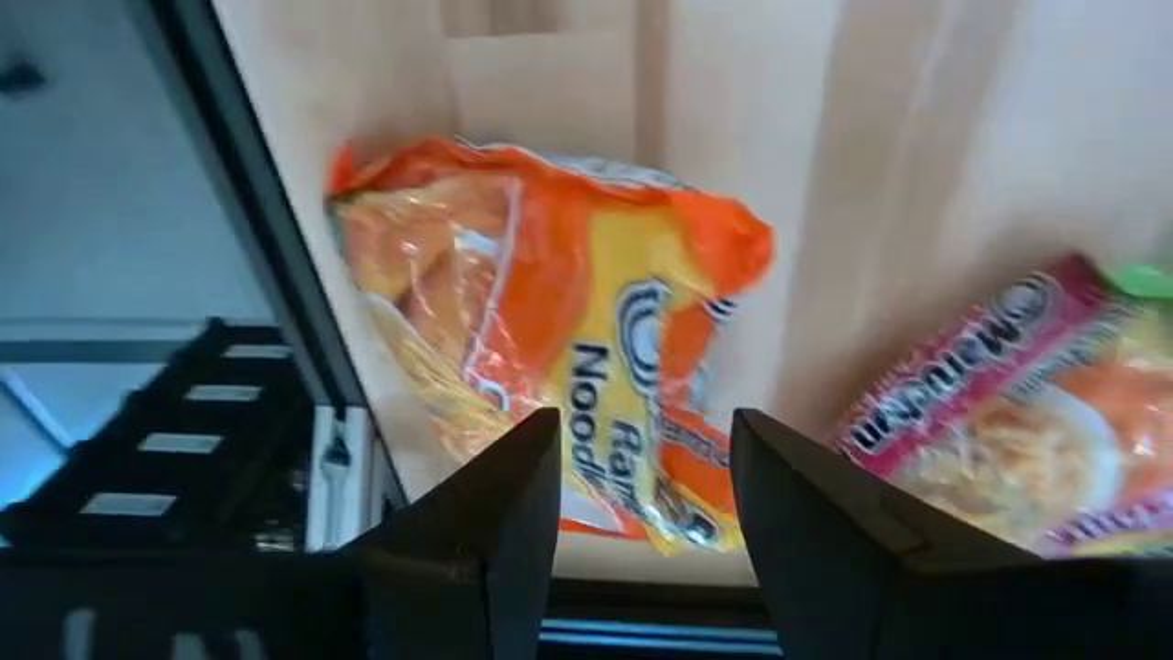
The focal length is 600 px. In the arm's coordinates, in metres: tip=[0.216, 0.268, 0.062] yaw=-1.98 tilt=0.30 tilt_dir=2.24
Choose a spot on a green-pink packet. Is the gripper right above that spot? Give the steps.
Green-pink packet: at (1027, 424)
Spot straight below the gripper: (661, 343)
Gap right in the image: about 0.099 m
Gap up in the image: about -0.032 m
Image right, in the arm's axes = (cos(yaw), sin(yaw)) = (cos(-1.98), sin(-1.98)) = (-0.398, -0.917)
Image up, in the arm's axes = (-sin(yaw), cos(yaw)) = (0.917, -0.398)
Move = gap right * image right + gap up * image up = 0.099 * (-0.398, -0.917) + (-0.032) * (0.917, -0.398) = (-0.069, -0.078) m
Target = tip + move = (0.216, 0.268) + (-0.069, -0.078) = (0.147, 0.190) m
Length of the move = sqrt((-0.069)^2 + (-0.078)^2) = 0.104 m
Lined up (within 0.02 m)? 0.104 >= 0.02, so no
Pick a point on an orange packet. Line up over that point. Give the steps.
Orange packet: at (550, 330)
Spot straight below the gripper: (661, 343)
Gap right in the image: about -0.025 m
Gap up in the image: about -0.001 m
Image right, in the arm's axes = (cos(yaw), sin(yaw)) = (cos(-1.98), sin(-1.98)) = (-0.398, -0.917)
Image up, in the arm's axes = (-sin(yaw), cos(yaw)) = (0.917, -0.398)
Move = gap right * image right + gap up * image up = -0.025 * (-0.398, -0.917) + (-0.001) * (0.917, -0.398) = (0.009, 0.023) m
Target = tip + move = (0.216, 0.268) + (0.009, 0.023) = (0.225, 0.291) m
Length of the move = sqrt(0.009^2 + 0.023^2) = 0.025 m
Lined up before moving (within 0.02 m)? 0.025 >= 0.02, so no
